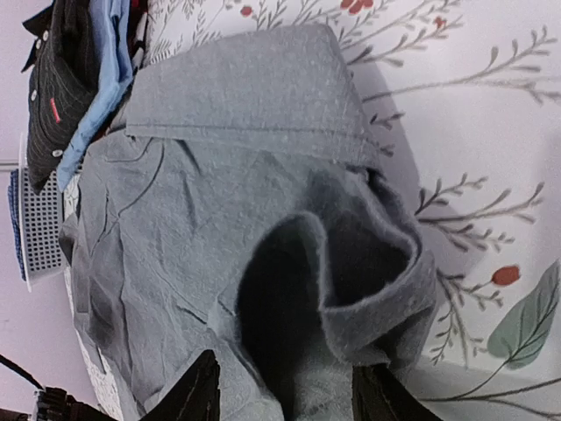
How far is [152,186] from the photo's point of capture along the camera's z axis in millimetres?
178

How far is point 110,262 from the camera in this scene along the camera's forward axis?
24.2cm

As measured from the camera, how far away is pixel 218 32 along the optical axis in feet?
0.467

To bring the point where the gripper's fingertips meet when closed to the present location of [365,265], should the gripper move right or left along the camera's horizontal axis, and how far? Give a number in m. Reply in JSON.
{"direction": "right", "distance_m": 0.024}

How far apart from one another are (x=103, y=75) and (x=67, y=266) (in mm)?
549

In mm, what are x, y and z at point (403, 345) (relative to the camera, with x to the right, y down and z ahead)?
(38, 43, 82)

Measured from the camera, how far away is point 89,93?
189mm

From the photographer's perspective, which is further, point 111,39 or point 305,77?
point 111,39

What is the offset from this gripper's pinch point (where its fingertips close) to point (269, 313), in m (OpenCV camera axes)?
(-0.006, -0.010, 0.023)

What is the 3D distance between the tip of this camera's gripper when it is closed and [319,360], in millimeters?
17

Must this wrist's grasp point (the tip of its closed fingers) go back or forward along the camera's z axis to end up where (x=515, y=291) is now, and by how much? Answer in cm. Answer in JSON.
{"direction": "back", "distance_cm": 3.0}

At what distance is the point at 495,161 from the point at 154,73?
0.166m

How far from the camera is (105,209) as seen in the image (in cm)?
23.9

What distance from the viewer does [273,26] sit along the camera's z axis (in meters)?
0.116

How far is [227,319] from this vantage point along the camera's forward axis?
134mm

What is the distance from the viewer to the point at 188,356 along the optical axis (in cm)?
16.5

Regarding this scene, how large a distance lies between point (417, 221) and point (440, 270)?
0.054ft

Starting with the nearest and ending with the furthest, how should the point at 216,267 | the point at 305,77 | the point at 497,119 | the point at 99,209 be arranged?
the point at 497,119, the point at 305,77, the point at 216,267, the point at 99,209

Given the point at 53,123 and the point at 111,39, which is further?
the point at 53,123

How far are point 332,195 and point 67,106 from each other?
0.749 feet

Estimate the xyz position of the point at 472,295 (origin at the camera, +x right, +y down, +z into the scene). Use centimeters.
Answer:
(5.5, 2.5, 7.2)

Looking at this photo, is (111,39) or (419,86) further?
(111,39)

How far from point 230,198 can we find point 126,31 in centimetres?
18.8

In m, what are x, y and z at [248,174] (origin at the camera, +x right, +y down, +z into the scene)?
(-0.014, -0.014, 0.122)

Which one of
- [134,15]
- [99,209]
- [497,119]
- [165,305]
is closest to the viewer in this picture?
[497,119]

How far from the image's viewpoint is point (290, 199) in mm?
109

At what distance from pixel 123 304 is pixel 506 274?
0.275 m
